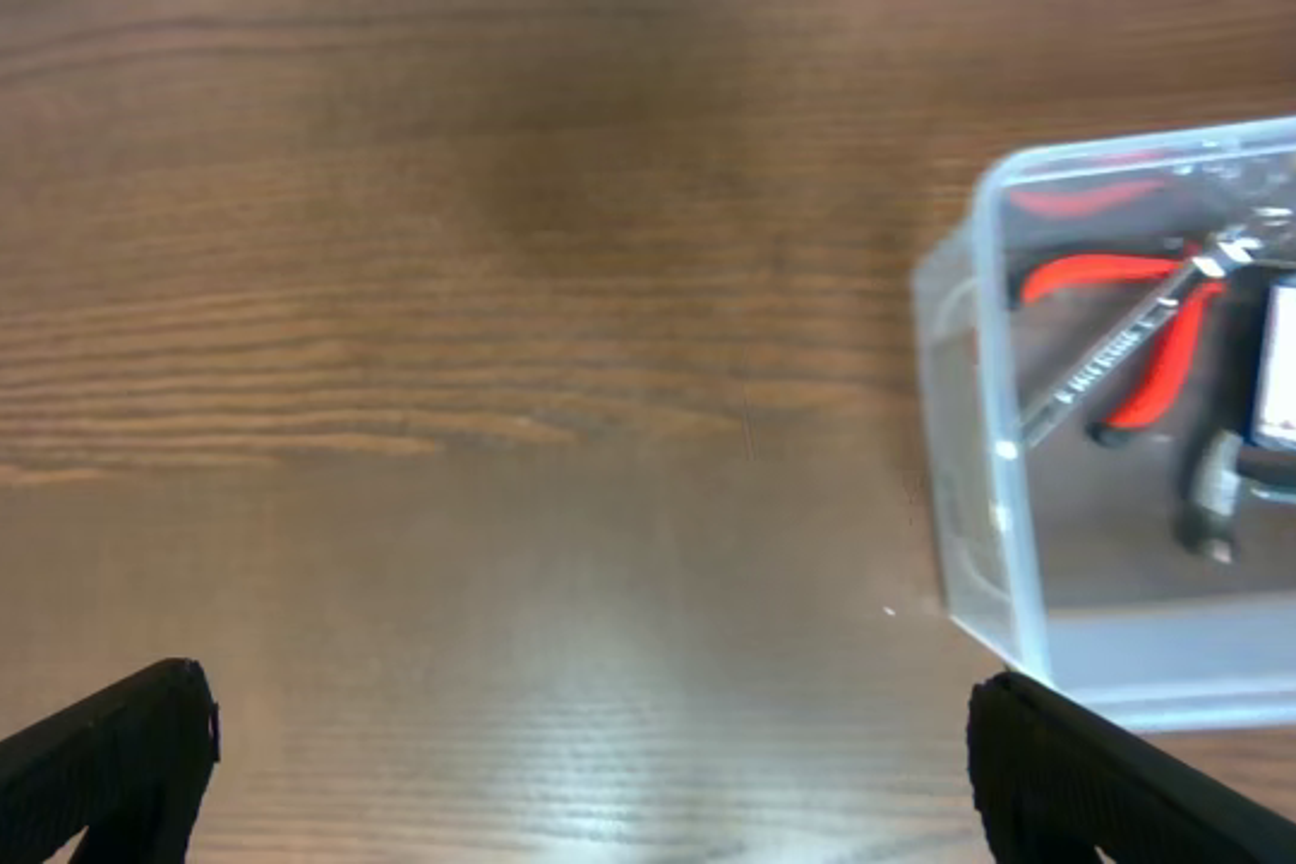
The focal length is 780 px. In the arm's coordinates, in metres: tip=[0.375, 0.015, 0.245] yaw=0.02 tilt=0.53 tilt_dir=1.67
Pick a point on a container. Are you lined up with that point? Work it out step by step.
Container: pixel (1182, 639)
Where the gripper would land: (615, 552)
Error right in the picture ≈ 0.244 m
Error up in the picture ≈ -0.034 m
Picture right, in the arm's axes = (cos(yaw), sin(yaw)) = (cos(0.02), sin(0.02)) = (1.000, 0.020)
Picture up, in the arm's axes = (-sin(yaw), cos(yaw)) = (-0.020, 1.000)
Move = error right · picture right + error up · picture up = 0.244 · (1.000, 0.020) + (-0.034) · (-0.020, 1.000) = (0.245, -0.029) m
Target = tip + move = (0.375, 0.015) + (0.245, -0.029) = (0.620, -0.014) m
Length of the move = √(0.245² + (-0.029)²) = 0.247 m
Lined up (within 0.02 m)? 0.247 ≥ 0.02, so no
